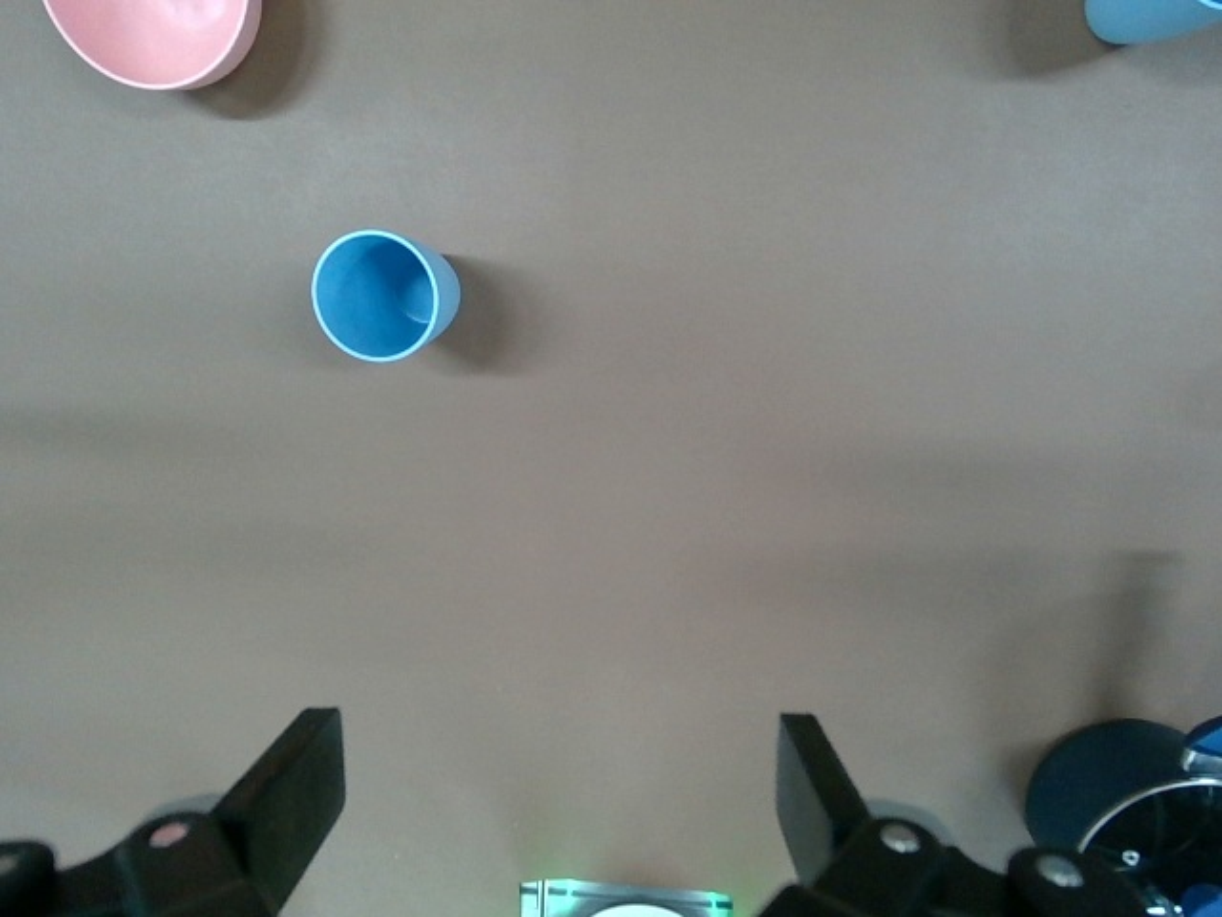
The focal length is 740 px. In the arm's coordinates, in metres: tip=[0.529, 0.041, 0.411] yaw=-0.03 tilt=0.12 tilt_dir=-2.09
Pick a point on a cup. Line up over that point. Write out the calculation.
Cup: pixel (384, 291)
Where the gripper would land: (627, 418)
Offset right in the image ≈ -0.177 m
Offset up in the image ≈ 0.097 m
Image right, in the arm's axes = (cos(yaw), sin(yaw)) = (cos(-0.03), sin(-0.03)) = (1.000, -0.030)
Image up, in the arm's axes = (-sin(yaw), cos(yaw)) = (0.030, 1.000)
Move = offset right * image right + offset up * image up = -0.177 * (1.000, -0.030) + 0.097 * (0.030, 1.000) = (-0.174, 0.102) m
Target = tip + move = (0.529, 0.041) + (-0.174, 0.102) = (0.355, 0.143) m
Distance to move = sqrt((-0.174)^2 + 0.102^2) = 0.202 m
Already lined up (within 0.02 m)? 0.202 >= 0.02, so no
